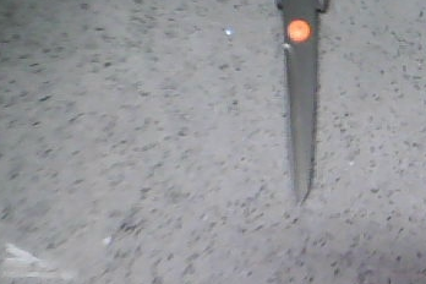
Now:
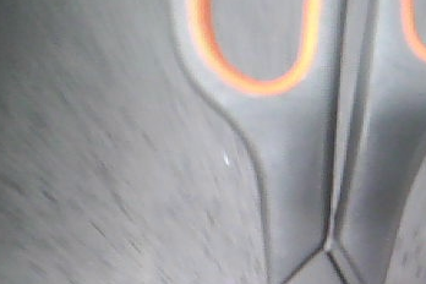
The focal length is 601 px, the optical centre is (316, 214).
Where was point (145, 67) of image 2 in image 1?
out of view
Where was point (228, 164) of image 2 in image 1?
out of view
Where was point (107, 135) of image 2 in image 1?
out of view
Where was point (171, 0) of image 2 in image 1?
out of view
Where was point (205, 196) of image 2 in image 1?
out of view
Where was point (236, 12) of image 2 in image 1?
out of view
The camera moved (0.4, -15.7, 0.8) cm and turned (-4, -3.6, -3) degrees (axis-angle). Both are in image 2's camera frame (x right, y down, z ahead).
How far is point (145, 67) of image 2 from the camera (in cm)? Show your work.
Match in image 1: out of view, so can't triangulate
Depth ≈ 29.2 cm
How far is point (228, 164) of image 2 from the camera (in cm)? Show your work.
Match in image 1: out of view, so can't triangulate
Depth ≈ 28.3 cm
